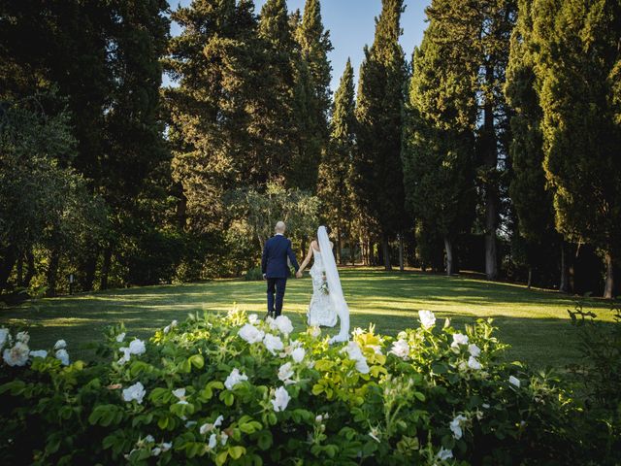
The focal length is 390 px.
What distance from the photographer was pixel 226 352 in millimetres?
2074

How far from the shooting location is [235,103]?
25.6 metres

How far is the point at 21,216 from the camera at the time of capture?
8.80 metres

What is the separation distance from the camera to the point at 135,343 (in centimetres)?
201

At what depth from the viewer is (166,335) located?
2.59 meters

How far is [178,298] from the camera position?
1336cm

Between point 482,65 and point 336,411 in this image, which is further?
point 482,65

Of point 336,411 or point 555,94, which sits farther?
point 555,94

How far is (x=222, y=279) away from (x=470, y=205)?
16.5 metres

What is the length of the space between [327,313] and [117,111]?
41.0 feet

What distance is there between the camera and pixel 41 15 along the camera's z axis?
39.9 feet

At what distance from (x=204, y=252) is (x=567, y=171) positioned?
20.1 metres

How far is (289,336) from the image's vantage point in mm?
2332

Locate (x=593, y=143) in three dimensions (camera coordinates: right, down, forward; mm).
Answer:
(9537, -3026, 13242)

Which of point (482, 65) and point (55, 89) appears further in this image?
point (482, 65)

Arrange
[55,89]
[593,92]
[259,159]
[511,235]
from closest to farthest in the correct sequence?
1. [55,89]
2. [593,92]
3. [511,235]
4. [259,159]

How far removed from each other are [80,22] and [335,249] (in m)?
32.1

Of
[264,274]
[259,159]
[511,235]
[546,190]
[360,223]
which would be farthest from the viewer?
[360,223]

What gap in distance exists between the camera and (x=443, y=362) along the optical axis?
2008 mm

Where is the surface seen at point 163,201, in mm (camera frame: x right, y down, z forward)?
(-9474, -2032, 25312)

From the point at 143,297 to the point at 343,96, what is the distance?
26.5 m

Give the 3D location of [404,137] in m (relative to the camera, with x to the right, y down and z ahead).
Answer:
(6.10, -6.22, 25.58)

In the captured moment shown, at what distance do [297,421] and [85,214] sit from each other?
533 inches
